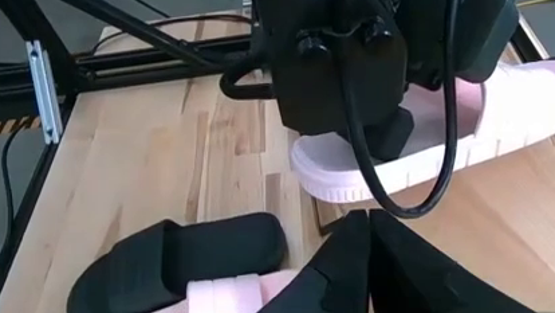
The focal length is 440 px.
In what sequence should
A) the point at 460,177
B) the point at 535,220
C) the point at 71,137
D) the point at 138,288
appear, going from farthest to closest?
1. the point at 71,137
2. the point at 138,288
3. the point at 460,177
4. the point at 535,220

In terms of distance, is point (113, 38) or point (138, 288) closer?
point (138, 288)

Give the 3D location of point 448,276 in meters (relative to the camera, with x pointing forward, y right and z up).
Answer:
(0.068, 0.028, -0.019)

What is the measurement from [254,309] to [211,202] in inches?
7.52

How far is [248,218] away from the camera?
51.9 centimetres

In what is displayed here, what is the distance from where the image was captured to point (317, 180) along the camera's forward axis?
29.2 cm

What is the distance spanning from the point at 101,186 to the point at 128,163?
0.156ft

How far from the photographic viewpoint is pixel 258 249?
489 mm

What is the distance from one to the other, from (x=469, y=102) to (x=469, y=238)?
0.354ft

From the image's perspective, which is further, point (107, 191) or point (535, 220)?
point (107, 191)

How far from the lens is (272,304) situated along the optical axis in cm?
6.1

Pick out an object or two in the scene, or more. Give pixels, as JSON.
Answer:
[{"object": "pale pink slide", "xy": [498, 112]}]

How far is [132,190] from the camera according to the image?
622 mm

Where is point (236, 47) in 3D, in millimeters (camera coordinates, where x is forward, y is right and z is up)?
(758, -67, 186)

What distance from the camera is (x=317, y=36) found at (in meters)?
0.178

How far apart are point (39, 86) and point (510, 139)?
677mm

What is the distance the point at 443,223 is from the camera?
34.0cm

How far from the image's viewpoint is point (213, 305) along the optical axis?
430 mm
